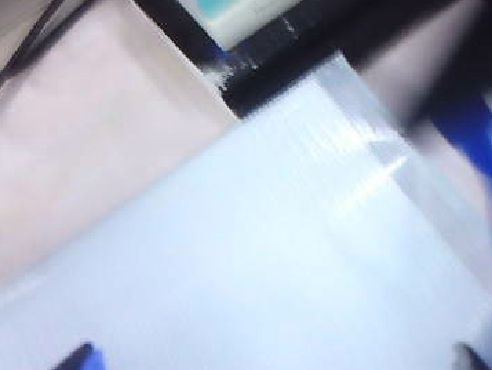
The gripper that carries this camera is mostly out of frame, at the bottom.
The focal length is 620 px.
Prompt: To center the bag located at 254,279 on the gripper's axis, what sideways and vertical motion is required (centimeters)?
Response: Move the gripper 3.4cm to the left and 15.3cm down.

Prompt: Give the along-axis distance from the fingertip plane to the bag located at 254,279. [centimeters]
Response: Approximately 17.8cm.

